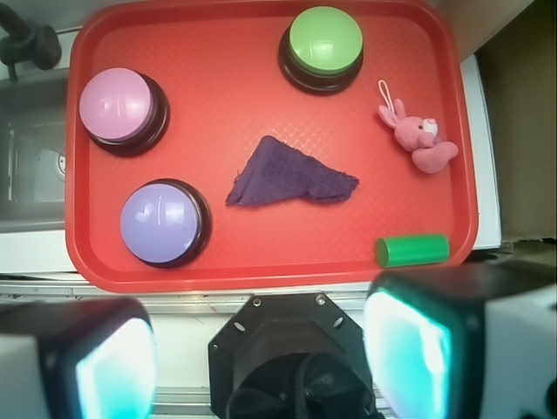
* **the purple button @ (161, 223) distance from lens:** 11 inches
* **distance from camera to the point at (465, 25):** 12 inches
* **the point at (406, 202) camera depth:** 12 inches
* **the point at (201, 162) depth from viewpoint:** 12 inches
* **depth to the point at (146, 162):** 12 inches
